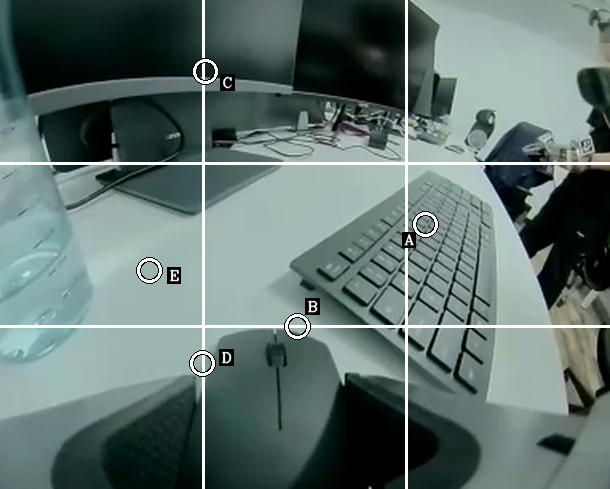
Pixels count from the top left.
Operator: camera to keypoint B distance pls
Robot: 13.6 cm
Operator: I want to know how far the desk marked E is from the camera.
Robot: 14.8 cm
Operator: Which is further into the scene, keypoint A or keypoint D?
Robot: keypoint A
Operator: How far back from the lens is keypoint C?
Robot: 23.6 cm
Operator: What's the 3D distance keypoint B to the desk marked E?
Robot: 11.1 cm
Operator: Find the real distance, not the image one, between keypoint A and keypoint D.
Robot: 22.7 cm
